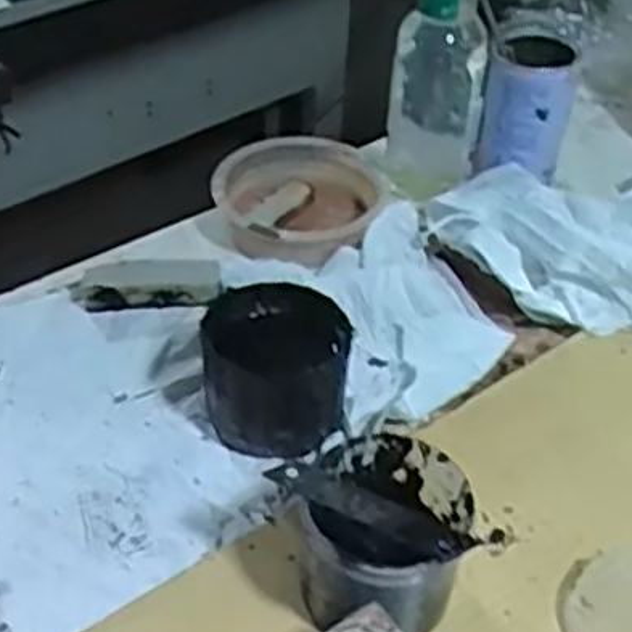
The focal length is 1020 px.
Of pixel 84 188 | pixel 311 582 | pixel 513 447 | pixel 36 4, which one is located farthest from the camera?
pixel 84 188

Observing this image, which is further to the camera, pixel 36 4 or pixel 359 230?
pixel 36 4

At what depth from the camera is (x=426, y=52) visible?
2.482 feet

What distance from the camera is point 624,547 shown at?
1.787ft

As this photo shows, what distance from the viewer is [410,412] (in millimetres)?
619

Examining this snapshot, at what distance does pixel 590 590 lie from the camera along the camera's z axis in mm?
518

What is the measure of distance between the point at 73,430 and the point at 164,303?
11.6 cm

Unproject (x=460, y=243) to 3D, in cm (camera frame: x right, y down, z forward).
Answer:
(10.4, -5.2, 74.2)

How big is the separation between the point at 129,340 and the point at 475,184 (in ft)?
0.93

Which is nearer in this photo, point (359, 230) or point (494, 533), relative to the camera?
point (494, 533)

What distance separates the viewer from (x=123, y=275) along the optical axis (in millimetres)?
710

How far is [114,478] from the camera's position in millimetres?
584

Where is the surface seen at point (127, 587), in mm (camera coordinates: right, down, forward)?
(-100, 145, 532)

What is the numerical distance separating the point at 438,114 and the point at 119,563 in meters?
0.43

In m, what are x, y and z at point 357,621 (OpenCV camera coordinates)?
(0.018, 0.133, 0.435)

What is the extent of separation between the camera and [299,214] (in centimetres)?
78.5

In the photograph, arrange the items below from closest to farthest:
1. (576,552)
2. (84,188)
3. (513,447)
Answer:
1. (576,552)
2. (513,447)
3. (84,188)

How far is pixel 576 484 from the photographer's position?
0.58 metres

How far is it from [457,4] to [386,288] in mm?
208

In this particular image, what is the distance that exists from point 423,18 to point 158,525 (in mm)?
405

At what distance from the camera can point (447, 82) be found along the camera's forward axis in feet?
2.52

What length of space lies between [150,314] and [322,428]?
0.17 metres

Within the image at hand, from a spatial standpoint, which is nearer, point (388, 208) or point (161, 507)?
point (161, 507)
